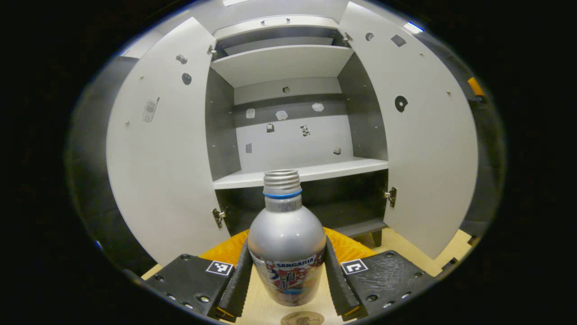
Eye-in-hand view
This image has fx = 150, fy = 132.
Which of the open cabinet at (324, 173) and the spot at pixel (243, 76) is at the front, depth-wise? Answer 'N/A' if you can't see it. The open cabinet at (324, 173)
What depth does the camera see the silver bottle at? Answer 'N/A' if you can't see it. 7.3 centimetres
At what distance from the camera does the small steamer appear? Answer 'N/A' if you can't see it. N/A
